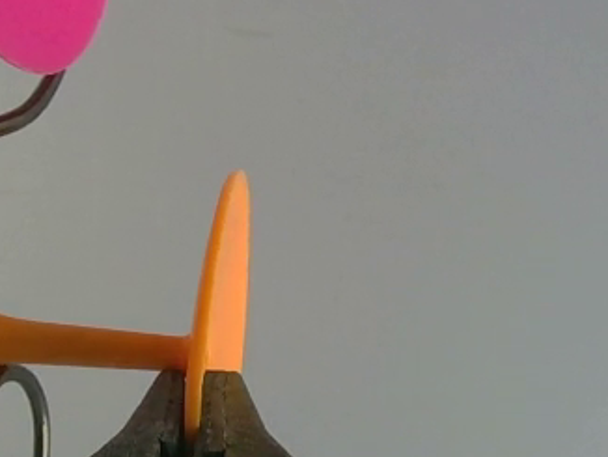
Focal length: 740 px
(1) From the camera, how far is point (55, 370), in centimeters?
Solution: Its depth is about 48.2 cm.
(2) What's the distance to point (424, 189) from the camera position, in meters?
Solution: Its depth is about 0.428 m.
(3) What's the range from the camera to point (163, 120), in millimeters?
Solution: That's 434 mm.
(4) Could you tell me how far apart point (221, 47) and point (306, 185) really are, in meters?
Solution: roughly 0.092 m
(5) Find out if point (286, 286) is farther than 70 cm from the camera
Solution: nope
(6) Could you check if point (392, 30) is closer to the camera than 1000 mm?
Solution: yep
